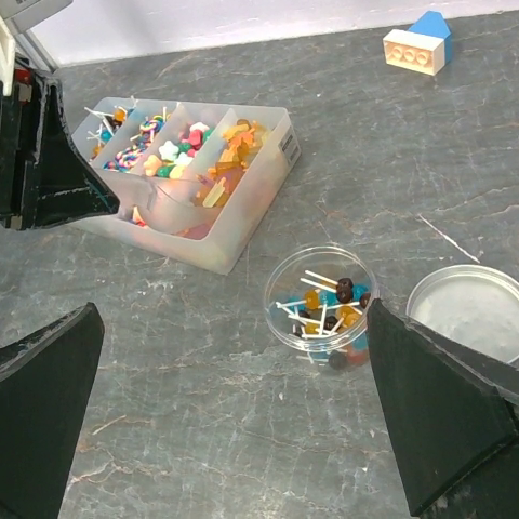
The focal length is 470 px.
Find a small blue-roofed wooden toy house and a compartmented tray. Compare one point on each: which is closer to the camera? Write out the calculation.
Small blue-roofed wooden toy house: at (416, 48), depth ≈ 49.3 cm
Compartmented tray: at (171, 235), depth ≈ 42.6 cm
Depths: 42.6 < 49.3
Answer: compartmented tray
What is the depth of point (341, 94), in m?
0.535
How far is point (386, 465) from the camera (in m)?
0.308
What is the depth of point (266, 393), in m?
0.367
